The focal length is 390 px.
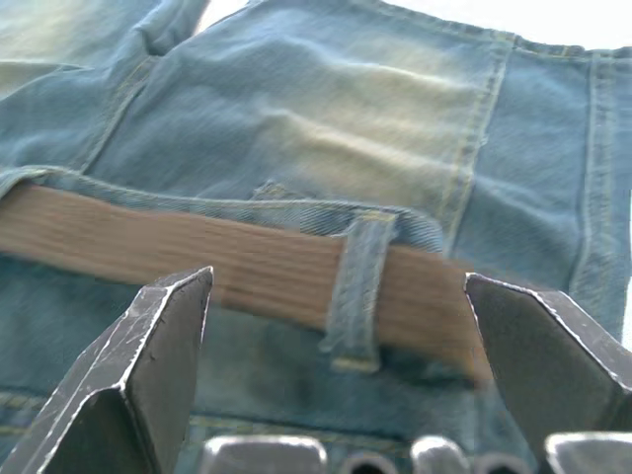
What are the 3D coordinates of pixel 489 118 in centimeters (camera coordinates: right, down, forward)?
(10.2, -6.9, 23.0)

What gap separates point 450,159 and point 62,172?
0.193 meters

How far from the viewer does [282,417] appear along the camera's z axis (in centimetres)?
12.2

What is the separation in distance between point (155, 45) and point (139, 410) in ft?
0.871

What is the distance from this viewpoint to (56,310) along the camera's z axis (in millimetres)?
140

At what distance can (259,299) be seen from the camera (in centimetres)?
11.7

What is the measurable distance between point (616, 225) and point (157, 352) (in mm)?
213

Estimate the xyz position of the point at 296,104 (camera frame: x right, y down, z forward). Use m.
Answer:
(-0.012, -0.077, 0.227)

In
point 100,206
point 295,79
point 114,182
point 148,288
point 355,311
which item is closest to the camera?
point 148,288

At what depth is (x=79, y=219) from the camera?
137 millimetres

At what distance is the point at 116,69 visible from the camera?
0.239 m

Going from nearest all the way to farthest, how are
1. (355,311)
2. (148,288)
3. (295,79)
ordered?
(148,288) < (355,311) < (295,79)

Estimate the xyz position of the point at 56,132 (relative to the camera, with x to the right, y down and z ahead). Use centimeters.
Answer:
(-14.0, -5.4, 20.5)

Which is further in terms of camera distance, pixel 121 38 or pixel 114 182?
pixel 121 38

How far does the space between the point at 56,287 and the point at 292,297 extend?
0.093 m

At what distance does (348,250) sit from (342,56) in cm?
18.5

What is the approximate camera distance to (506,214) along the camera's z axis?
189 mm

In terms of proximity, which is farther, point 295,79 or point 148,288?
point 295,79

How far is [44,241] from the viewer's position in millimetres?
133

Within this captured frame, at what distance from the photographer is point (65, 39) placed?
0.259 meters

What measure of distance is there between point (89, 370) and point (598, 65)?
33.3 centimetres

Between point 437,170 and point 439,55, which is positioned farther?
point 439,55

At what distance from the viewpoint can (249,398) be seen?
0.413ft
